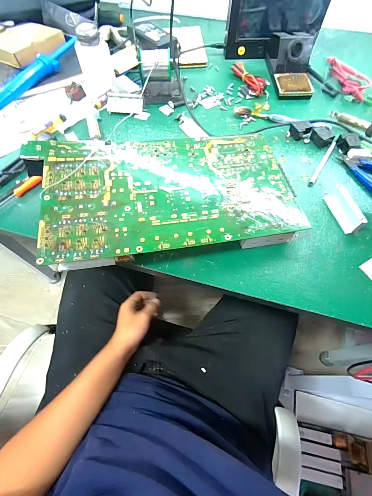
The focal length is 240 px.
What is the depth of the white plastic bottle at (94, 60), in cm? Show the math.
Opposite edges: (85, 22), (103, 94)
Real span: about 14.7 cm
Apparent span = sqrt((103 - 85)^2 + (94 - 22)^2) = 74 px
Distance from the camera = focal length * real span / apparent span = 240 * 14.7 / 74 = 47.7 cm
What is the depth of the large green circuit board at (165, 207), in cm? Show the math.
Opposite edges: (36, 246), (306, 215)
Real span: about 38.9 cm
Apparent span = sqrt((306 - 36)^2 + (246 - 215)^2) = 272 px
Distance from the camera = focal length * real span / apparent span = 240 * 38.9 / 272 = 34.3 cm
